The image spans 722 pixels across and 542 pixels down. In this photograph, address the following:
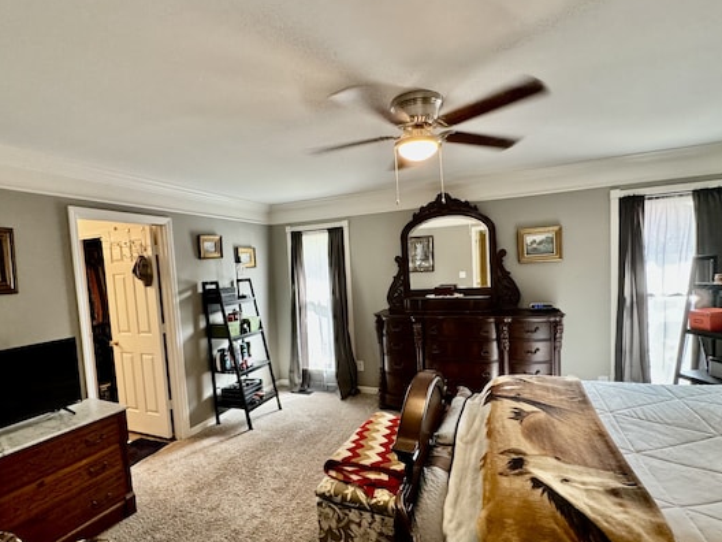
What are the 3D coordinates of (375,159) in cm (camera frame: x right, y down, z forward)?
(11, -86, 289)

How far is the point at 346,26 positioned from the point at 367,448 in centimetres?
195

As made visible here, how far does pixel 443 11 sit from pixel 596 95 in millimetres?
1164

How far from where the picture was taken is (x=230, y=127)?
2.14 m

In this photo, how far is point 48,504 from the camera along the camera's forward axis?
6.46 feet

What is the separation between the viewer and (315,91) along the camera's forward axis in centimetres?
174

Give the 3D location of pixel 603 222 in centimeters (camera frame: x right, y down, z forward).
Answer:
(224, -43, 338)

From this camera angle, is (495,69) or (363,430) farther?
(363,430)

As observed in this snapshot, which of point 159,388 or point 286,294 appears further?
point 286,294

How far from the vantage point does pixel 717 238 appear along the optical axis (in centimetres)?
301

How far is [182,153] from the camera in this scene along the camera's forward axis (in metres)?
2.56

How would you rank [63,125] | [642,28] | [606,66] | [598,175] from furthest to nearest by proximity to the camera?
1. [598,175]
2. [63,125]
3. [606,66]
4. [642,28]

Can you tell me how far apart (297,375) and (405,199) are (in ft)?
8.41

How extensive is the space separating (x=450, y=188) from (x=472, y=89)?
213 centimetres

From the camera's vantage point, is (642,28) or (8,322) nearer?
(642,28)

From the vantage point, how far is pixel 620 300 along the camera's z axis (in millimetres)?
3291

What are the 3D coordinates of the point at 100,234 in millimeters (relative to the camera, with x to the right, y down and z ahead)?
(-2645, -355, 3692)

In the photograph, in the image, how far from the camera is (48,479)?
1.98 m

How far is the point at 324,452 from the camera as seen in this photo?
3.01 meters

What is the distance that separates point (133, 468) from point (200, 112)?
9.33 feet

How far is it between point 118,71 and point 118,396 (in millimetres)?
3484

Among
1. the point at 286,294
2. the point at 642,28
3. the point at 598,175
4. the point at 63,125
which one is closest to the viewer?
the point at 642,28

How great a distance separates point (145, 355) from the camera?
348cm
